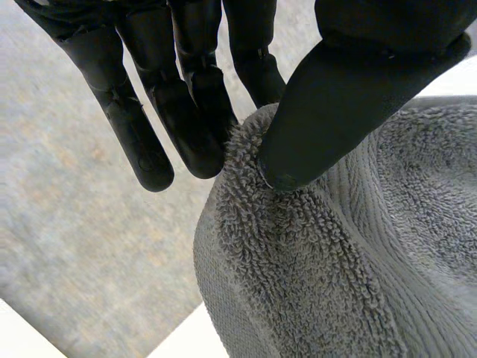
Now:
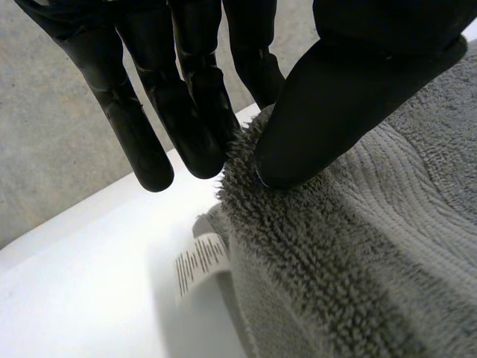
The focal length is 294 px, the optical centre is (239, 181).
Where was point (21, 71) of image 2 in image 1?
[89, 247]
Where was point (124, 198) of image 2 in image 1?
[196, 341]
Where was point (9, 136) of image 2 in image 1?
[87, 305]
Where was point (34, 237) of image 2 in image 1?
out of view
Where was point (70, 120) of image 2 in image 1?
[134, 275]
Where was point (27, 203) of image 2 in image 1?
out of view
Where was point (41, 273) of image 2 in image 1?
out of view
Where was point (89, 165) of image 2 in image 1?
[156, 311]
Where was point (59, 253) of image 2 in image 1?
out of view
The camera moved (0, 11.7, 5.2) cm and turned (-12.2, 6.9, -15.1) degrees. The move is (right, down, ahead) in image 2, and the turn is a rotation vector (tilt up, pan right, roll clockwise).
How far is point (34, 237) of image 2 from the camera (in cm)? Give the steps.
Same point in image 1: out of view, so can't triangulate
Estimated depth ≈ 55.5 cm
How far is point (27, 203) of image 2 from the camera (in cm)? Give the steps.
Same point in image 1: out of view, so can't triangulate
Estimated depth ≈ 59.3 cm
